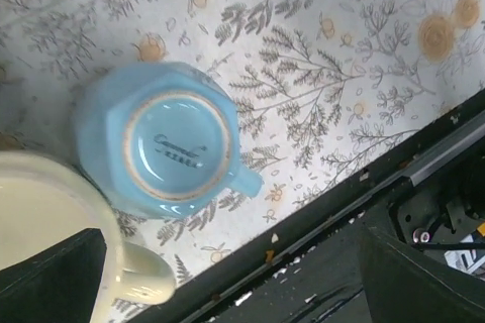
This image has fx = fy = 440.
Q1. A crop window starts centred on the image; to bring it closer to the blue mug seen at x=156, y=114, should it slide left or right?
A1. left

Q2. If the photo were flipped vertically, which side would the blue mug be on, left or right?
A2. left

